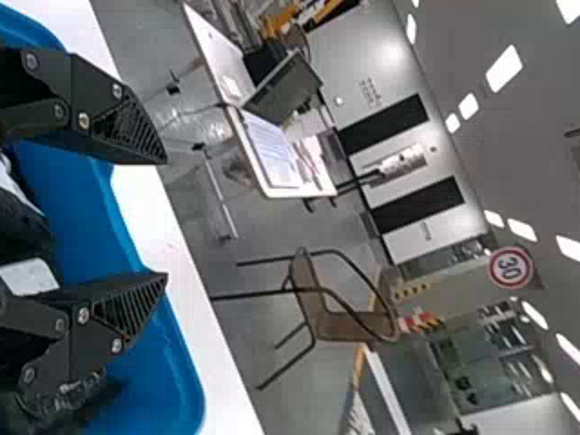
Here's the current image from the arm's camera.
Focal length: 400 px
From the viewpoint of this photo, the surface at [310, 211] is 4.71 m away.
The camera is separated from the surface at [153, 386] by 0.29 m.
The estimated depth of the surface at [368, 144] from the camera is 9.02 m.
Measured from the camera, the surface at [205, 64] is 1.07 m away.
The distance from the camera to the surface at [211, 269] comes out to 2.05 m.
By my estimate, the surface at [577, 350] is 6.52 m from the camera.
